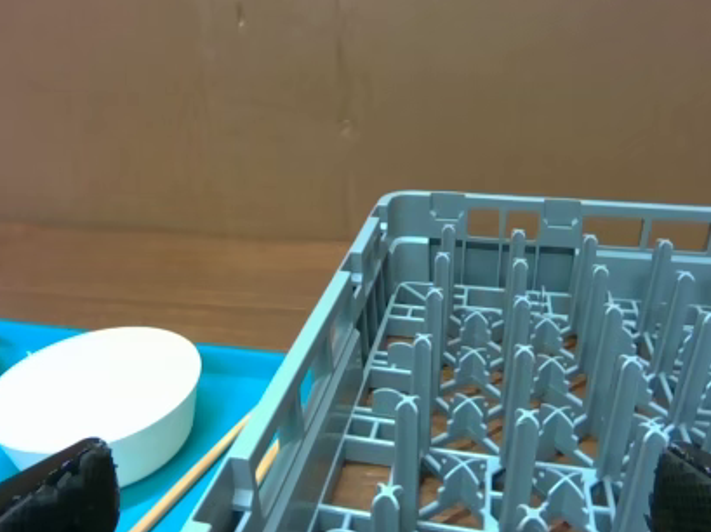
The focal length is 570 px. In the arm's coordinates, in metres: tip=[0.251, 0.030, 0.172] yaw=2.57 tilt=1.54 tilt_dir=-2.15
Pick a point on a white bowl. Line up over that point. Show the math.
White bowl: pixel (103, 386)
Where the gripper would land: below the image
Gap right in the image ≈ -0.169 m
Gap up in the image ≈ 0.199 m
Image right, in the arm's axes = (cos(yaw), sin(yaw)) = (cos(2.57), sin(2.57)) = (-0.841, 0.541)
Image up, in the arm's axes = (-sin(yaw), cos(yaw)) = (-0.541, -0.841)
Move = gap right × image right + gap up × image up = -0.169 × (-0.841, 0.541) + 0.199 × (-0.541, -0.841) = (0.034, -0.259) m
Goal = tip + move = (0.251, 0.030) + (0.034, -0.259) = (0.285, -0.229) m
Distance to move = √(0.034² + (-0.259)²) = 0.261 m
Already lined up (within 0.02 m)? 0.261 ≥ 0.02, so no
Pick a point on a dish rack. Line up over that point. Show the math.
Dish rack: pixel (517, 352)
Where the gripper would land: below the image
Gap right in the image ≈ 0.069 m
Gap up in the image ≈ 0.173 m
Image right, in the arm's axes = (cos(yaw), sin(yaw)) = (cos(2.57), sin(2.57)) = (-0.841, 0.541)
Image up, in the arm's axes = (-sin(yaw), cos(yaw)) = (-0.541, -0.841)
Move = gap right × image right + gap up × image up = 0.069 × (-0.841, 0.541) + 0.173 × (-0.541, -0.841) = (-0.152, -0.108) m
Goal = tip + move = (0.251, 0.030) + (-0.152, -0.108) = (0.099, -0.078) m
Distance to move = √((-0.152)² + (-0.108)²) = 0.186 m
Already lined up (within 0.02 m)? 0.186 ≥ 0.02, so no
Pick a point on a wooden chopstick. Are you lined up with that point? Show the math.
Wooden chopstick: pixel (188, 480)
Where the gripper would land: below the image
Gap right in the image ≈ -0.112 m
Gap up in the image ≈ 0.162 m
Image right, in the arm's axes = (cos(yaw), sin(yaw)) = (cos(2.57), sin(2.57)) = (-0.841, 0.541)
Image up, in the arm's axes = (-sin(yaw), cos(yaw)) = (-0.541, -0.841)
Move = gap right × image right + gap up × image up = -0.112 × (-0.841, 0.541) + 0.162 × (-0.541, -0.841) = (0.007, -0.197) m
Goal = tip + move = (0.251, 0.030) + (0.007, -0.197) = (0.258, -0.167) m
Distance to move = √(0.007² + (-0.197)²) = 0.197 m
Lined up (within 0.02 m)? 0.197 ≥ 0.02, so no
